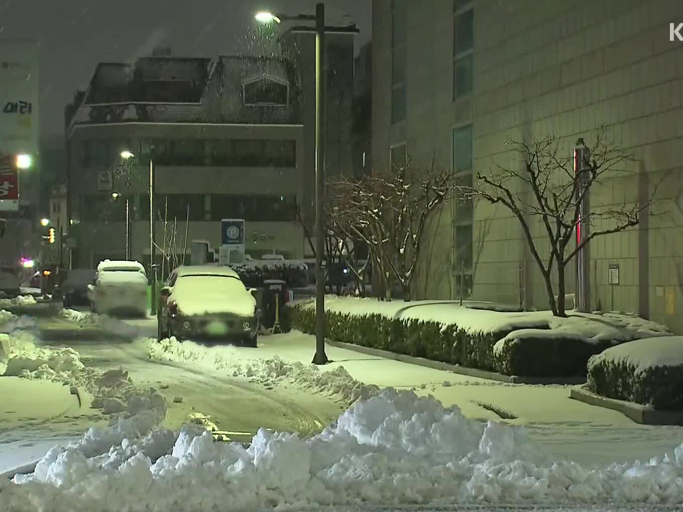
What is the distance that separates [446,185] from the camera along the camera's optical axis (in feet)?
83.9

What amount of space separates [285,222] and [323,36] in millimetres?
36172

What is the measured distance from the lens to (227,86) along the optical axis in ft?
185

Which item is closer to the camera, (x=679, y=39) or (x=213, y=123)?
(x=679, y=39)

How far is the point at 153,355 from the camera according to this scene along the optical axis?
21501mm

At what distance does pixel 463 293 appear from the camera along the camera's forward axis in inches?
1036

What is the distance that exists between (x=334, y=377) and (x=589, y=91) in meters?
8.11

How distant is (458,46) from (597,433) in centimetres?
1657

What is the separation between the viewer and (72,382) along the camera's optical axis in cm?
1585

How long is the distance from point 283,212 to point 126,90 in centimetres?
1149

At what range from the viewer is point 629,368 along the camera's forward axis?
12.6m

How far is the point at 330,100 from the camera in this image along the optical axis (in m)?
57.1

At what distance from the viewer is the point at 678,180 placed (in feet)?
57.7

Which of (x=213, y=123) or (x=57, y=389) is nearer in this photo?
(x=57, y=389)

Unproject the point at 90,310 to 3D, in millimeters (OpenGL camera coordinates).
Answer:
(-8795, -1921, -37155)

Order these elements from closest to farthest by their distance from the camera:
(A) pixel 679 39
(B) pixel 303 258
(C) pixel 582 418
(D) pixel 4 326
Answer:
(C) pixel 582 418, (A) pixel 679 39, (D) pixel 4 326, (B) pixel 303 258

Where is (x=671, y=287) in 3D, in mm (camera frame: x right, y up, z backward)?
(5489, -527, -17676)

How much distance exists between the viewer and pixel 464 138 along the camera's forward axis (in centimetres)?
2604

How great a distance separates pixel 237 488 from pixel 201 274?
17.2 m

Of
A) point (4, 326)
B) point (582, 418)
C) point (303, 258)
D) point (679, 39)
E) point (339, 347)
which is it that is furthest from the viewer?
point (303, 258)

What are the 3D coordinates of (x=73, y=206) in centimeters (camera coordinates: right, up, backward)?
(-1393, 258, -5498)

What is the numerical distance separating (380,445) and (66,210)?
1932 inches

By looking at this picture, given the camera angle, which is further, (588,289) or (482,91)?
(482,91)
